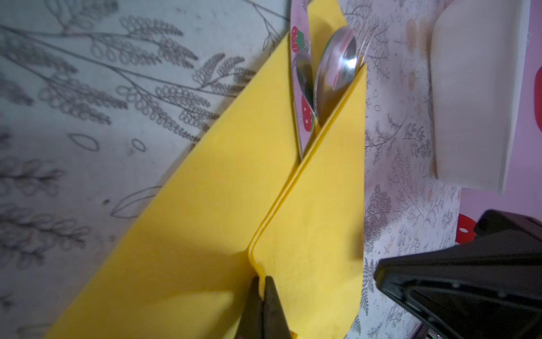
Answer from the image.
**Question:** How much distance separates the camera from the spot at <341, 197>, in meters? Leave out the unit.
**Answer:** 0.123

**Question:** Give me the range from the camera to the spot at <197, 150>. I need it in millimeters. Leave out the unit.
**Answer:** 73

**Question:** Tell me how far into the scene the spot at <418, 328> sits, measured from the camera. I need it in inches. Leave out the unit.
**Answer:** 12.2

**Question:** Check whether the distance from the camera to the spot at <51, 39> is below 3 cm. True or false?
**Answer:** False

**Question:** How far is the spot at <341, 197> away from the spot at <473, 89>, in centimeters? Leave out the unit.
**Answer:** 21.8

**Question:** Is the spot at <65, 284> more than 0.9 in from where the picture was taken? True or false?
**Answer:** True

